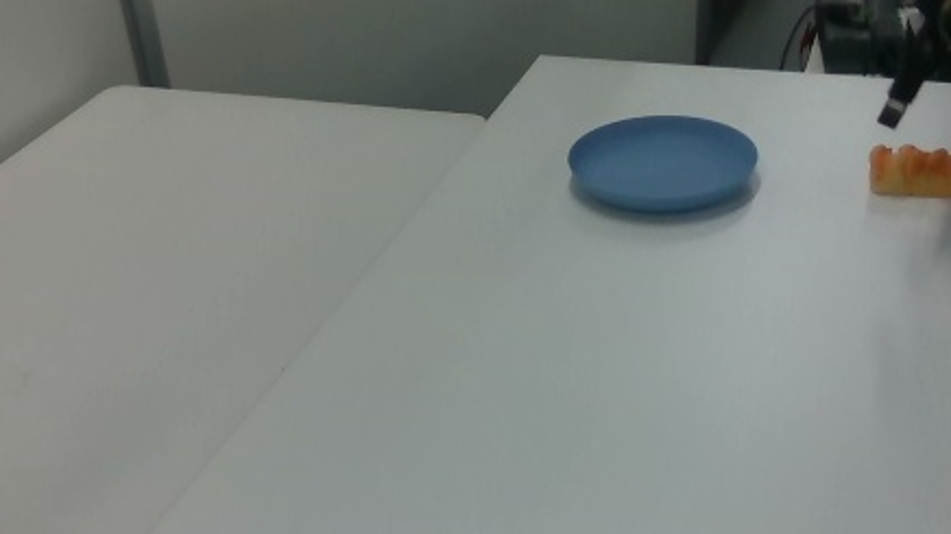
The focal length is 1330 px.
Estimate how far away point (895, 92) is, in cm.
134.4
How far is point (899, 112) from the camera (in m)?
1.37
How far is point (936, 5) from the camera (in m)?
1.31
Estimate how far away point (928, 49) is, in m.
1.31
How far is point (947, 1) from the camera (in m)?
1.30
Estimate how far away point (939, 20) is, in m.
1.31
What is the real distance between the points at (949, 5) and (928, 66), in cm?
6.0
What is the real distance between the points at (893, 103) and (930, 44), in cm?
7.0
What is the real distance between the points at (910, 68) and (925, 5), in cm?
6.3
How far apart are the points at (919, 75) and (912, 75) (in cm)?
0.6
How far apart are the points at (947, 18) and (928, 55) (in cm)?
4.1
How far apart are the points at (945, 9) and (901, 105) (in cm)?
10.4
